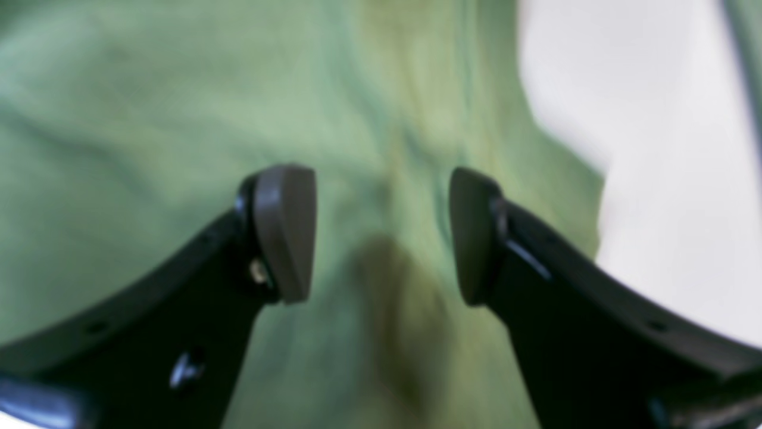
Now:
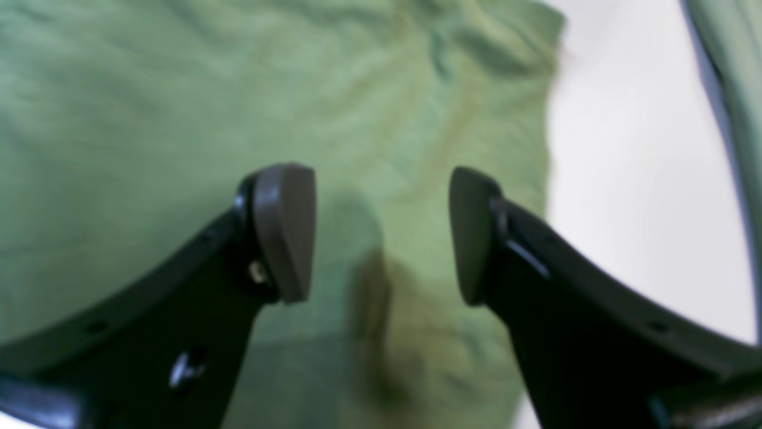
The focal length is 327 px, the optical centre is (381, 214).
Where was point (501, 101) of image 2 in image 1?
hidden
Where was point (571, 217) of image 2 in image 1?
out of view
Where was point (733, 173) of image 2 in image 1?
out of view
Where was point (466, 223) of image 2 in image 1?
on the gripper
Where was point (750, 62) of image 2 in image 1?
out of view
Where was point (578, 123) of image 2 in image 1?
hidden
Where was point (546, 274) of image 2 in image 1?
on the gripper
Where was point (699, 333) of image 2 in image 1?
on the gripper
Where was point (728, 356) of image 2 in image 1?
on the gripper
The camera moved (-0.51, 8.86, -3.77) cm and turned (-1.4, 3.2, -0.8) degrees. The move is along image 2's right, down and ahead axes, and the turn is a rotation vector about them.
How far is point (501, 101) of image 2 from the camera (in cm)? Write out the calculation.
Same point in image 1: hidden, so can't triangulate
Estimated depth: about 17.8 cm
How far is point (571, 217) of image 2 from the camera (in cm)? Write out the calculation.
Same point in image 1: out of view, so can't triangulate
Estimated depth: about 16.3 cm
